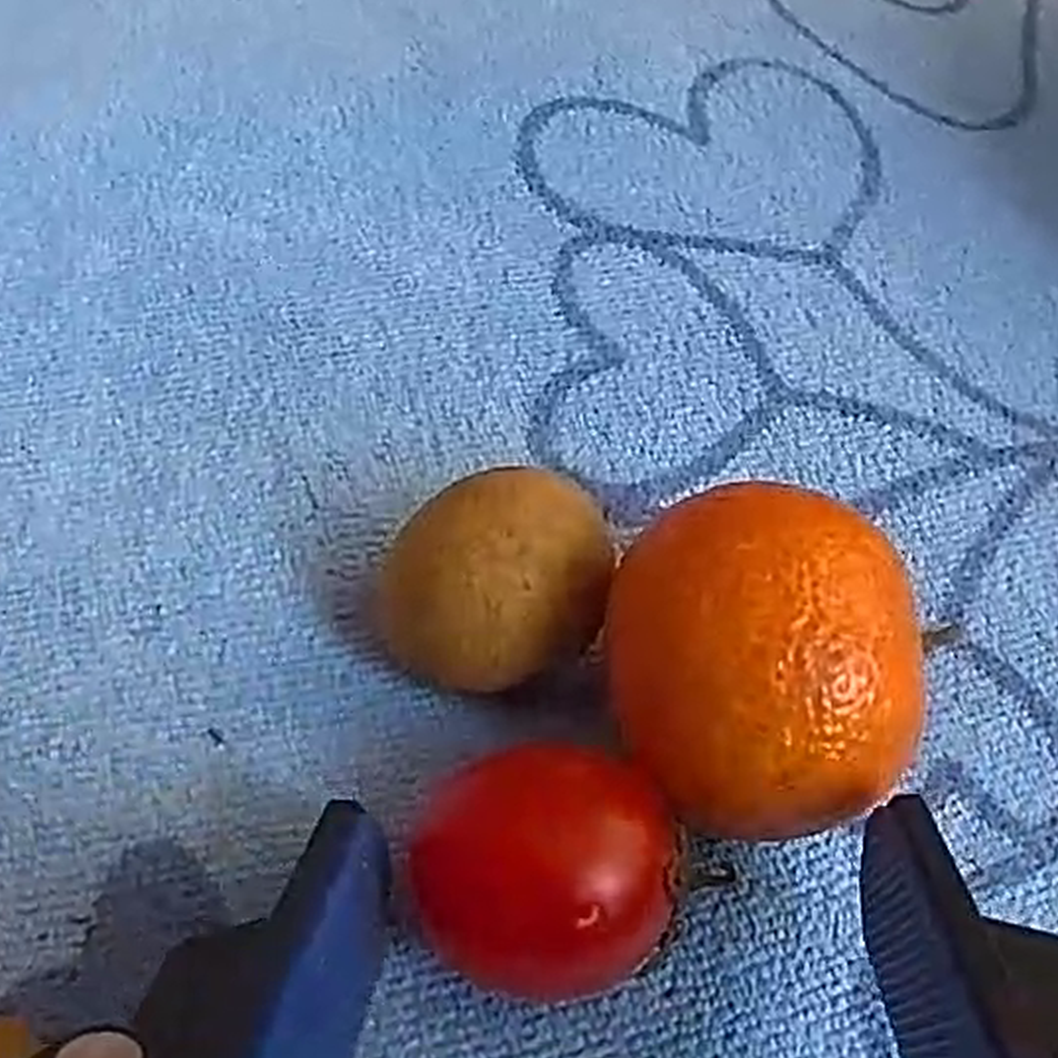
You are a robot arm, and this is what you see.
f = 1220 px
<question>Scrolling through this picture from its upper end, which of the red tomato at x=544, y=867 or the brown kiwi do you come across first?</question>
<answer>the brown kiwi</answer>
<question>If y coordinates were measured upward from the bottom edge of the photo, which of the brown kiwi or the red tomato at x=544, y=867 would have the smaller y?</question>
<answer>the red tomato</answer>
